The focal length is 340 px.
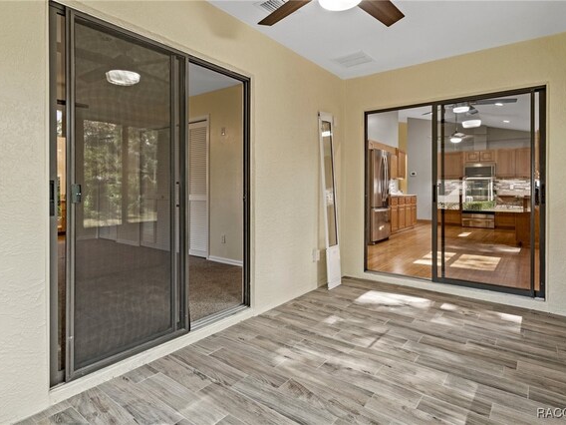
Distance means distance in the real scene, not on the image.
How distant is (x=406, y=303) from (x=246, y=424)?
2.38m

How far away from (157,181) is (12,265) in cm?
100

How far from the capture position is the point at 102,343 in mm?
2259

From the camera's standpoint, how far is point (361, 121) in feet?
15.1

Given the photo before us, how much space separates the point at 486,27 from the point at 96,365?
4.21m

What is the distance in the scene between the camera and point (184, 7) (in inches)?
104

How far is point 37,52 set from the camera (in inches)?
74.6

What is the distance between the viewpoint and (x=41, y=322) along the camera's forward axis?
6.38 feet

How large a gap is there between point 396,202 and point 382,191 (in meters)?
1.39

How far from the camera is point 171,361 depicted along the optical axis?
2.48 m

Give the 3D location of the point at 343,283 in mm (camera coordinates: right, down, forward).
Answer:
(787, 927, 4437)

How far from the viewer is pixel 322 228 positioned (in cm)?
437

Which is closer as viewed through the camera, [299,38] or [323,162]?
[299,38]

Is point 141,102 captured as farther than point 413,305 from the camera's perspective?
No

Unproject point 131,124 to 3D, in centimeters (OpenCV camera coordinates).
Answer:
(-103, -60, 235)

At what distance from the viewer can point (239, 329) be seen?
119 inches

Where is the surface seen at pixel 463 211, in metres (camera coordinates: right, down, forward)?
(2.17, -0.02, 4.04)

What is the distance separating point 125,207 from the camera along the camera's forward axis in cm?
235

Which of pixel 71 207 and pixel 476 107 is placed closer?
pixel 71 207

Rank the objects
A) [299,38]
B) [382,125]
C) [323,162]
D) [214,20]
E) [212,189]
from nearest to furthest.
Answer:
1. [214,20]
2. [299,38]
3. [323,162]
4. [212,189]
5. [382,125]

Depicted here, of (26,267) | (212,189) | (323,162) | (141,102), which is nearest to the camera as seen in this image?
(26,267)

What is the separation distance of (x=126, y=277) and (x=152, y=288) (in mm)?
233

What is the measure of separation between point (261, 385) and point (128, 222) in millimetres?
1392
